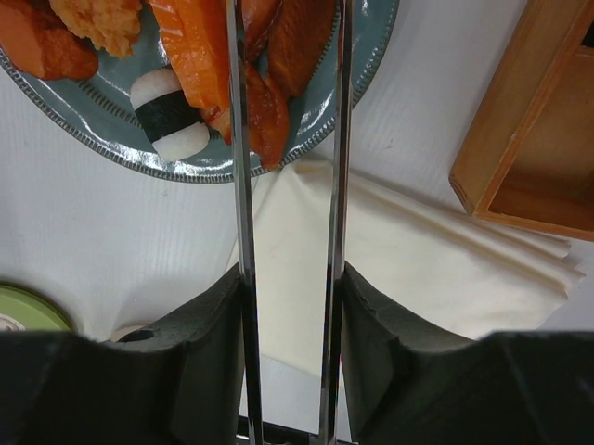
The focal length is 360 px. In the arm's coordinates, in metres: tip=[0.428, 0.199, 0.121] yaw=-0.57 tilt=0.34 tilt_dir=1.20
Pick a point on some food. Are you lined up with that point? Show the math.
Food: at (40, 46)
Where the gripper would land: (303, 177)
Offset right in the image: about -0.127 m
Offset up in the image: about 0.074 m
Image right, in the arm's axes = (cos(yaw), sin(yaw)) = (cos(-0.57), sin(-0.57)) = (0.842, -0.540)
Image up, in the arm's axes = (-sin(yaw), cos(yaw)) = (0.540, 0.842)
Move = offset right * image right + offset up * image up = -0.127 * (0.842, -0.540) + 0.074 * (0.540, 0.842) = (-0.067, 0.131) m
Goal = tip + move = (0.428, 0.199) + (-0.067, 0.131) = (0.361, 0.330) m
Distance to move = sqrt((-0.067)^2 + 0.131^2) = 0.147 m
Lined up (within 0.02 m)? 0.147 >= 0.02, so no
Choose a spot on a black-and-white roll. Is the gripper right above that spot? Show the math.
Black-and-white roll: at (176, 130)
Where the gripper would land: (303, 177)
Offset right in the image: about -0.067 m
Offset up in the image: about 0.034 m
Image right, in the arm's axes = (cos(yaw), sin(yaw)) = (cos(-0.57), sin(-0.57)) = (0.842, -0.540)
Image up, in the arm's axes = (-sin(yaw), cos(yaw)) = (0.540, 0.842)
Move = offset right * image right + offset up * image up = -0.067 * (0.842, -0.540) + 0.034 * (0.540, 0.842) = (-0.038, 0.065) m
Goal = tip + move = (0.428, 0.199) + (-0.038, 0.065) = (0.390, 0.264) m
Distance to move = sqrt((-0.038)^2 + 0.065^2) = 0.075 m
Lined up (within 0.02 m)? 0.075 >= 0.02, so no
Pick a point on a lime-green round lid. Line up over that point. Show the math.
Lime-green round lid: at (25, 311)
Where the gripper would land: (303, 177)
Offset right in the image: about -0.255 m
Offset up in the image: about -0.149 m
Image right, in the arm's axes = (cos(yaw), sin(yaw)) = (cos(-0.57), sin(-0.57)) = (0.842, -0.540)
Image up, in the arm's axes = (-sin(yaw), cos(yaw)) = (0.540, 0.842)
Move = offset right * image right + offset up * image up = -0.255 * (0.842, -0.540) + (-0.149) * (0.540, 0.842) = (-0.295, 0.012) m
Goal = tip + move = (0.428, 0.199) + (-0.295, 0.012) = (0.133, 0.211) m
Distance to move = sqrt((-0.295)^2 + 0.012^2) = 0.295 m
Already lined up (within 0.02 m)? 0.295 >= 0.02, so no
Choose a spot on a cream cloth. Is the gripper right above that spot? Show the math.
Cream cloth: at (475, 277)
Where the gripper would land: (303, 177)
Offset right in the image: about 0.122 m
Offset up in the image: about -0.072 m
Image right, in the arm's axes = (cos(yaw), sin(yaw)) = (cos(-0.57), sin(-0.57)) = (0.842, -0.540)
Image up, in the arm's axes = (-sin(yaw), cos(yaw)) = (0.540, 0.842)
Move = offset right * image right + offset up * image up = 0.122 * (0.842, -0.540) + (-0.072) * (0.540, 0.842) = (0.064, -0.127) m
Goal = tip + move = (0.428, 0.199) + (0.064, -0.127) = (0.492, 0.072) m
Distance to move = sqrt(0.064^2 + (-0.127)^2) = 0.142 m
Lined up (within 0.02 m)? 0.142 >= 0.02, so no
